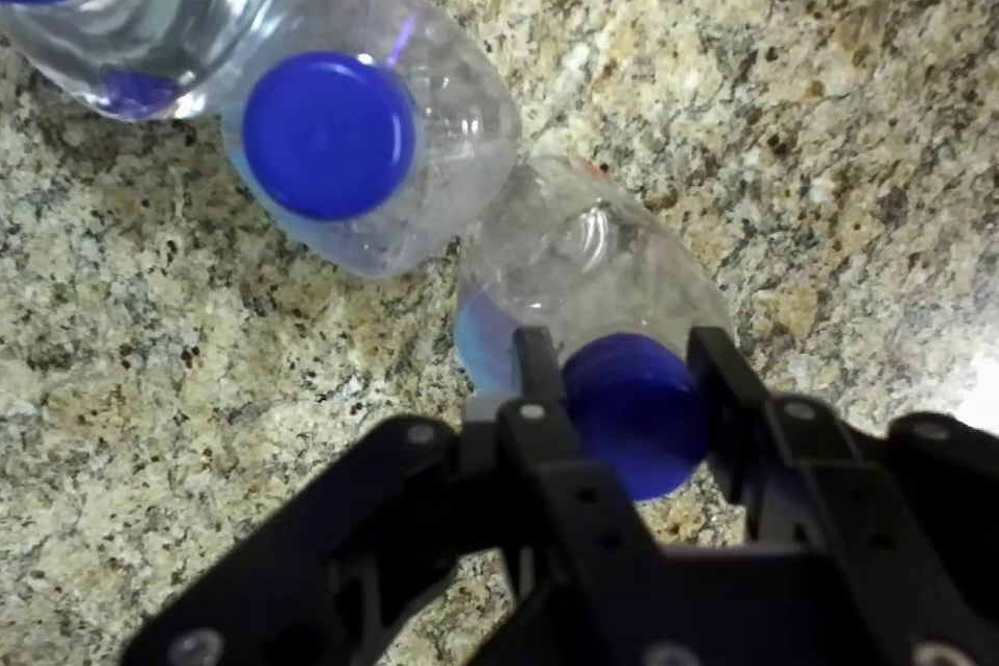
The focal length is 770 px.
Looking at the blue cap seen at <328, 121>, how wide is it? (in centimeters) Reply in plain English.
A grasp on the blue cap seen at <328, 121> requires a jaw opening of about 3.0 cm.
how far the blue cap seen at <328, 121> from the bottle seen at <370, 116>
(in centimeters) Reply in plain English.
The actual distance between the blue cap seen at <328, 121> and the bottle seen at <370, 116> is close to 0.7 cm.
